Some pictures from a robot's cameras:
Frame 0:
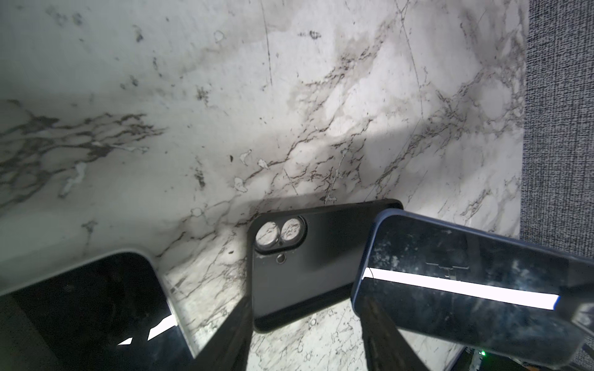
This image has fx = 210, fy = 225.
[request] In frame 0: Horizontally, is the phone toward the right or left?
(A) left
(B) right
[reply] B
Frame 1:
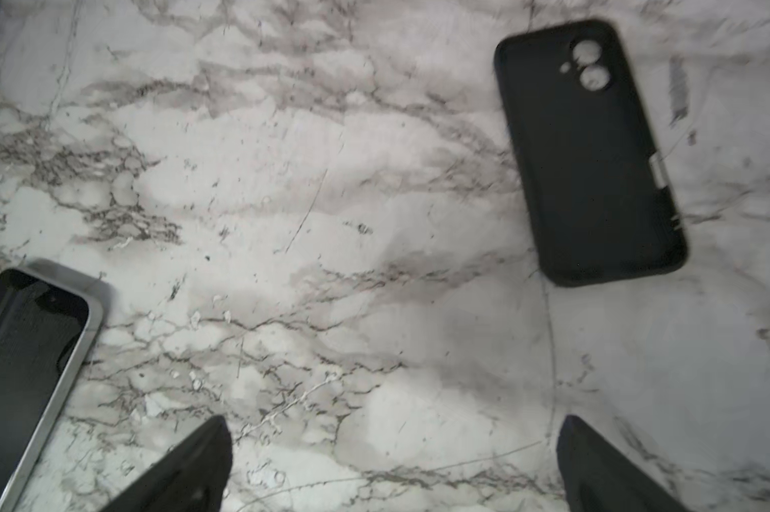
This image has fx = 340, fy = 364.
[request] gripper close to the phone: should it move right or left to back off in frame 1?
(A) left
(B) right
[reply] A
